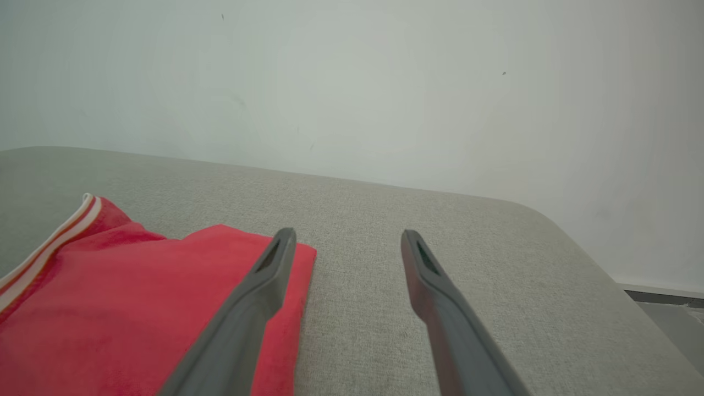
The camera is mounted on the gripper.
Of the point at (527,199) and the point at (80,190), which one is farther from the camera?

My answer is the point at (527,199).

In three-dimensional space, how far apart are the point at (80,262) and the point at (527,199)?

Around 0.768 metres, point to point.

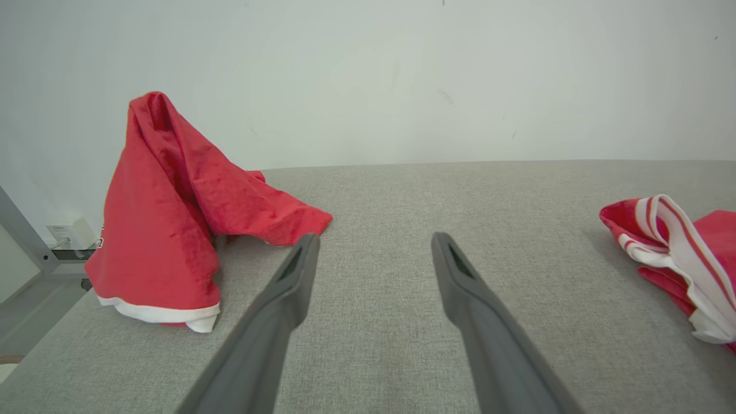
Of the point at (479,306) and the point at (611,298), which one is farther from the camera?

My answer is the point at (611,298).

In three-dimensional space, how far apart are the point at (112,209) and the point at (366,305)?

Around 0.216 metres, point to point.

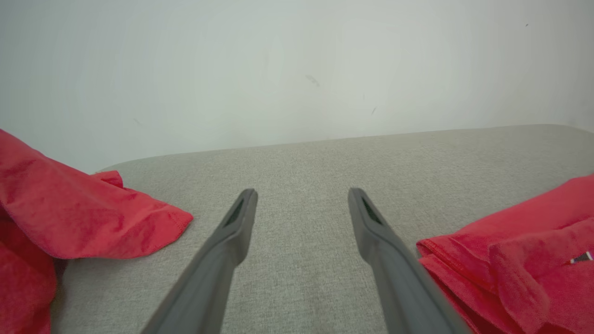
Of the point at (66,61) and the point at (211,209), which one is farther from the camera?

My answer is the point at (66,61).

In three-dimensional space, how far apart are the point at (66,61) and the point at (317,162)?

Around 0.586 metres, point to point.

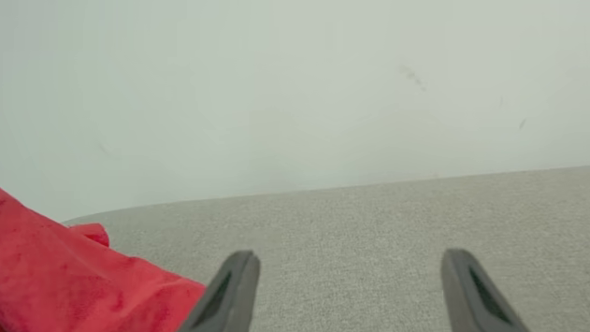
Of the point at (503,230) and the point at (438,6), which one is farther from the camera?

My answer is the point at (438,6).

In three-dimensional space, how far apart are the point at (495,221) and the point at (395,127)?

Around 0.308 metres, point to point.

